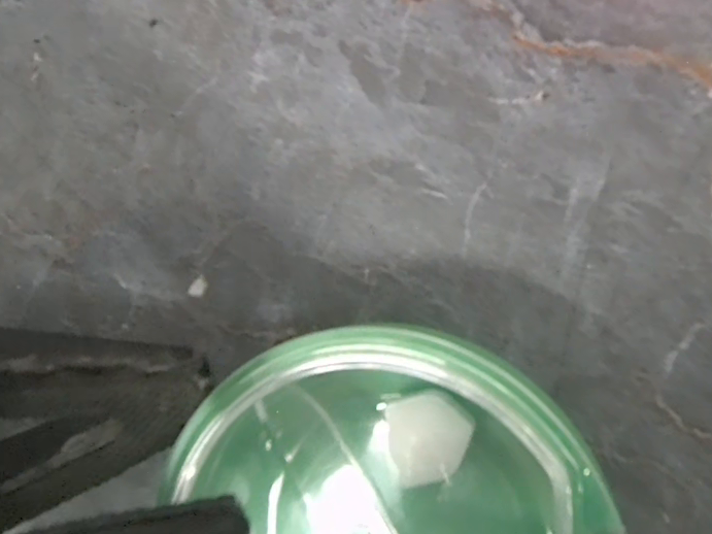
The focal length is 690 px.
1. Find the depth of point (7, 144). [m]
0.145 m
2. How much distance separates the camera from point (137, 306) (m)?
0.138 m
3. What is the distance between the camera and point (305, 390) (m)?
0.112 m
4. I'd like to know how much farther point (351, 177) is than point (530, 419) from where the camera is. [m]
0.024 m
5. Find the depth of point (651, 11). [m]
0.099 m
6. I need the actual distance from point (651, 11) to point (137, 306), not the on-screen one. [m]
0.102 m
